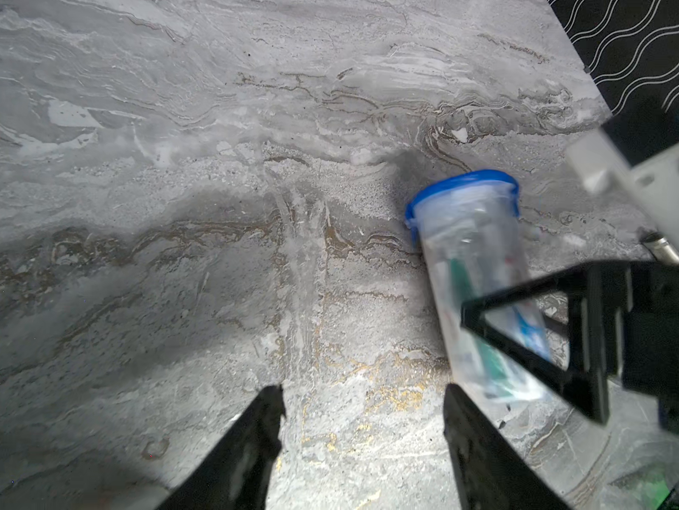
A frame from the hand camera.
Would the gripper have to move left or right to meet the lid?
right
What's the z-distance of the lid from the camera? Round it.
9 inches
